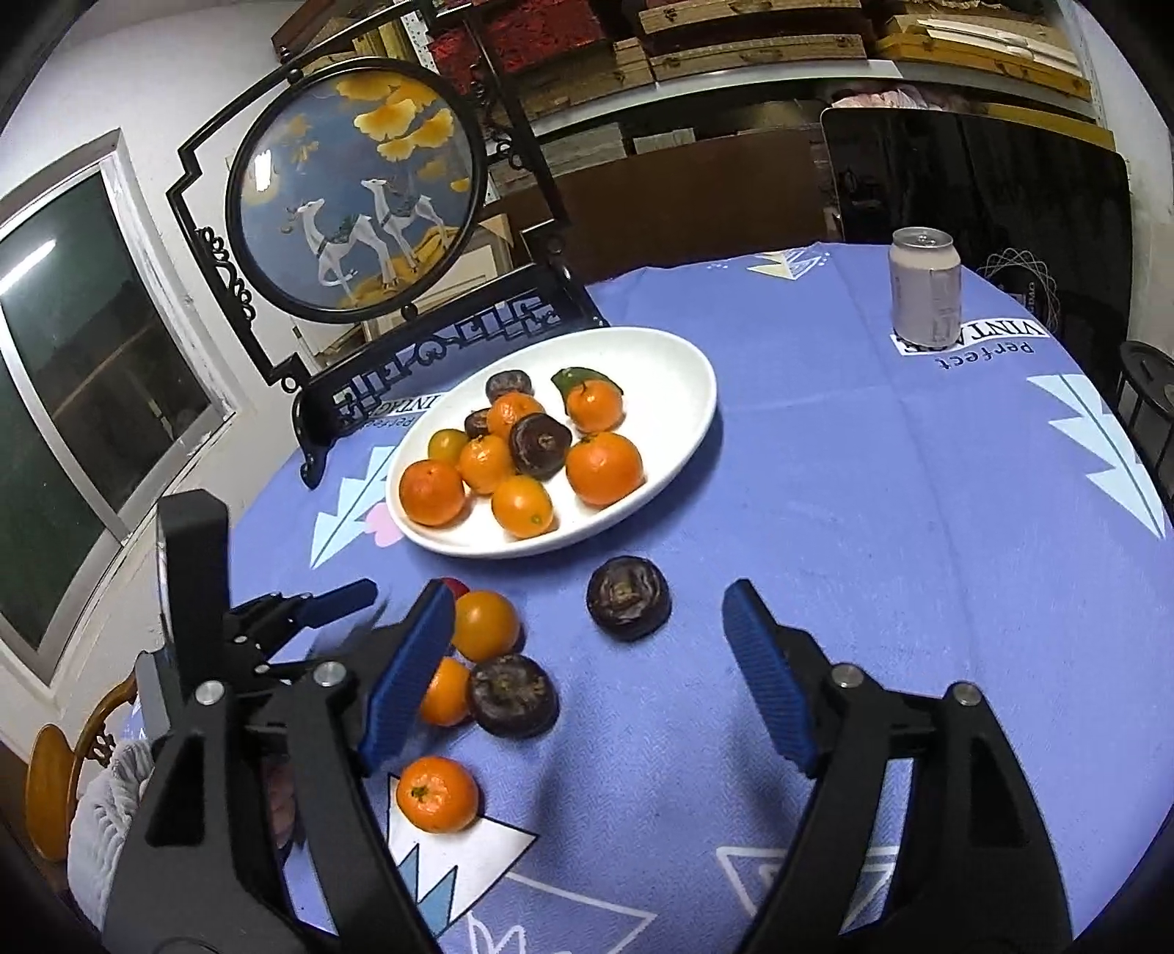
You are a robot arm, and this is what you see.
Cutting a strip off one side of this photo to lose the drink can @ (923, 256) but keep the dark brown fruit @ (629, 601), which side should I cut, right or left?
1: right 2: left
1
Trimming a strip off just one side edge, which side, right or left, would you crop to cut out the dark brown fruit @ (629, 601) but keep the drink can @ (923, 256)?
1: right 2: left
2
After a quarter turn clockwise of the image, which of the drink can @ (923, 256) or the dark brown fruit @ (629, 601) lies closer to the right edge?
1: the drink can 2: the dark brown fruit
1
